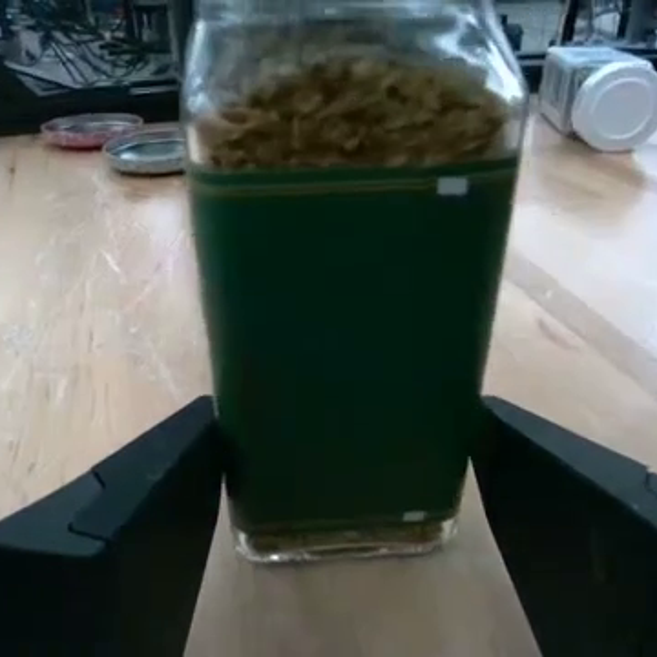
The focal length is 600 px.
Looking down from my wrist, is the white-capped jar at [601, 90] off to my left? No.
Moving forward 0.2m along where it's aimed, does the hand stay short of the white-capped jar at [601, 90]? Yes.
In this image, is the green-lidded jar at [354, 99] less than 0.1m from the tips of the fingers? Yes.
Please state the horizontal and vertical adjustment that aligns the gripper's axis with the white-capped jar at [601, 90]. Right by 0.153m and up by 0.062m.
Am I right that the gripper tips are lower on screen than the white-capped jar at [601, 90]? Yes.
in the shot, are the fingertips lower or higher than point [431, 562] Higher.
